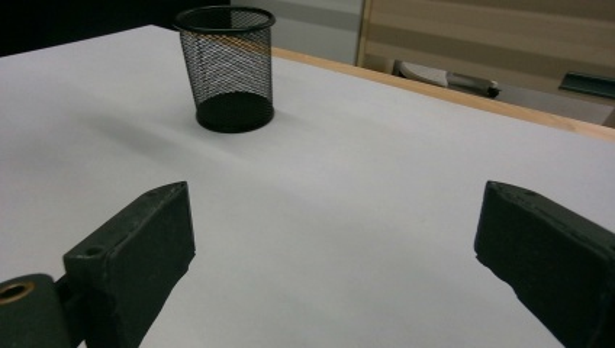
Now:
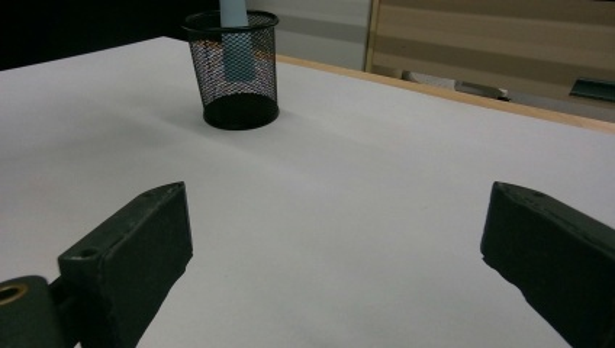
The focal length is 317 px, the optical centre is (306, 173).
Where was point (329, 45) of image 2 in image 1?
[322, 33]
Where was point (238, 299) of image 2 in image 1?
[237, 320]
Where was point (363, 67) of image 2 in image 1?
[355, 57]
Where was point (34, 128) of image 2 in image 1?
[15, 127]
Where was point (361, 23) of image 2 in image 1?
[355, 11]
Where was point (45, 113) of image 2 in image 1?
[27, 111]
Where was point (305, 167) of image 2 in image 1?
[302, 174]
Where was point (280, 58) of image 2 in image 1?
[275, 53]
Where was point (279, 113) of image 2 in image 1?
[274, 115]
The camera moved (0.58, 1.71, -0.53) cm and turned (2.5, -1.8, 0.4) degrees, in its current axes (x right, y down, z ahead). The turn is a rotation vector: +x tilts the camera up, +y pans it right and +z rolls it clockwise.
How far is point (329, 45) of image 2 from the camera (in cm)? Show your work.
Match in image 1: (322, 33)
Lens distortion: small
Corrected for the turn = (322, 33) rotated by (-2.5, 1.8, -0.4) degrees = (331, 49)
Parallax in y = 49 - 45 = 4 px, too small to triangulate
Depth ≈ 153.6 cm
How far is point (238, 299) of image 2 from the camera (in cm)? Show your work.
Match in image 1: (237, 320)
Lens distortion: small
Corrected for the turn = (237, 320) rotated by (-2.5, 1.8, -0.4) degrees = (247, 337)
Parallax in y = 337 - 299 = 38 px
Pixels from centre = 337 - 173 = 164 px
Depth = (focal length * move down - pixels from centre * move ahead) / parallax = (317 * 1.71 - 164 * (-0.53)) / 38 = (542.07 - (-86.92)) / 38 = 628.99 / 38 = 16.6 cm
